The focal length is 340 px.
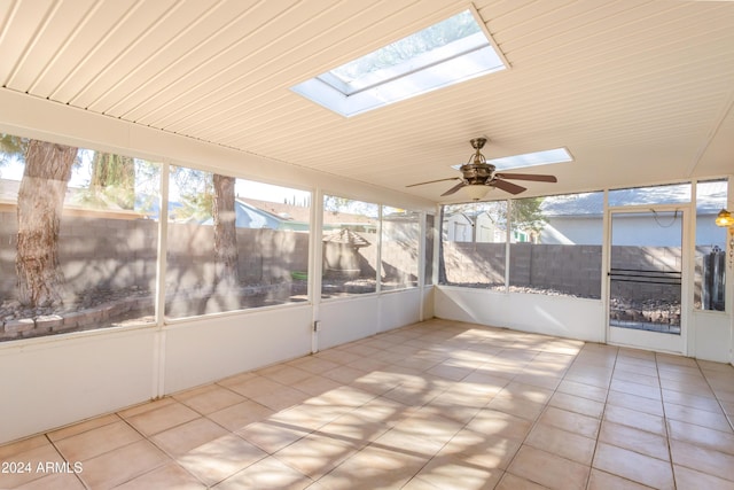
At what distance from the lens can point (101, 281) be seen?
2.87 m

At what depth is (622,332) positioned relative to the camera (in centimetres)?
519

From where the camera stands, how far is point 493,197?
20.4 feet

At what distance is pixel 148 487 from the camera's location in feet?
6.51

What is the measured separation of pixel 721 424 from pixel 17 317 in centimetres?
565

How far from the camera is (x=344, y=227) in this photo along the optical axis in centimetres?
512

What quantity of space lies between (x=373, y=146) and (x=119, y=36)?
216cm

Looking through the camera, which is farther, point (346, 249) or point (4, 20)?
point (346, 249)

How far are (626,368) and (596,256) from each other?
6.20 ft

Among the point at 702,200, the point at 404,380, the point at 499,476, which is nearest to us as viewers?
the point at 499,476

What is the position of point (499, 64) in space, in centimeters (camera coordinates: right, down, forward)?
(74, -101, 190)

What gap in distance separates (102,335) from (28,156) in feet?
4.83

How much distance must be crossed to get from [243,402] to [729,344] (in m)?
5.98

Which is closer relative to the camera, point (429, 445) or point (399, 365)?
point (429, 445)

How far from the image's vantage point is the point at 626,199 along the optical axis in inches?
204

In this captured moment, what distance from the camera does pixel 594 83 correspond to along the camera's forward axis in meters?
2.05

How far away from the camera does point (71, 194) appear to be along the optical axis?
2.74 meters

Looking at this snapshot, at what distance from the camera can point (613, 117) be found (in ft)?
8.36

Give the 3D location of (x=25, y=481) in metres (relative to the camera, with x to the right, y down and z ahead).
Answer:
(-2.01, 1.39, 2.00)

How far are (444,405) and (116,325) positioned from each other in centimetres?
298

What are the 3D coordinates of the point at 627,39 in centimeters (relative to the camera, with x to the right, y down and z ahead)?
(125, -99, 163)

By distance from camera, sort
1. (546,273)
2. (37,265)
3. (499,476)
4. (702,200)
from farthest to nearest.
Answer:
(546,273) → (702,200) → (37,265) → (499,476)

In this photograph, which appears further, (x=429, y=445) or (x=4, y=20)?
(x=429, y=445)
